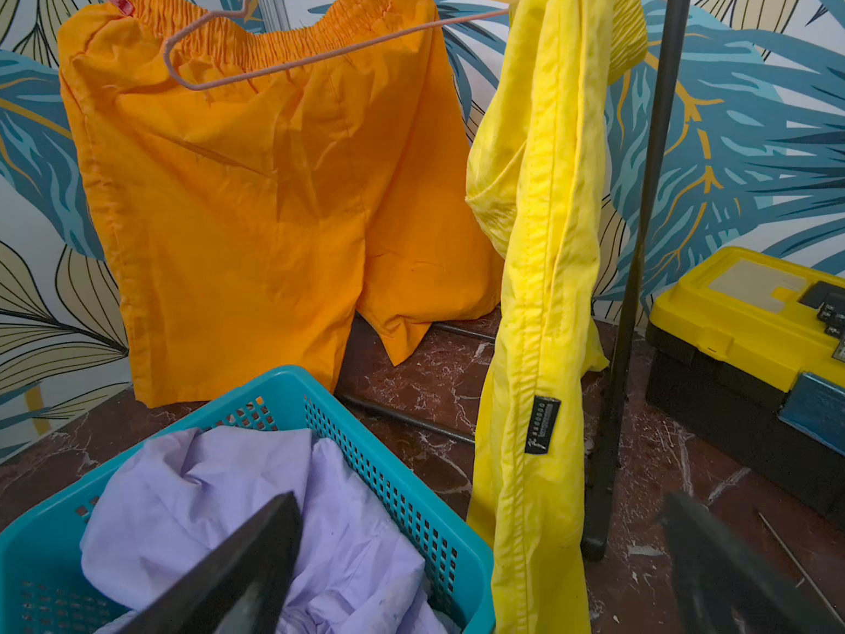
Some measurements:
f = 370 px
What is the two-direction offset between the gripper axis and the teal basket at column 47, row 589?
34.9 cm to the left, then 24.0 cm down

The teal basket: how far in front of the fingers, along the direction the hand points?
10.4 cm

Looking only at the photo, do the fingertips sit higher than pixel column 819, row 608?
yes

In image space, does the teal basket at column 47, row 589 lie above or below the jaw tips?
below

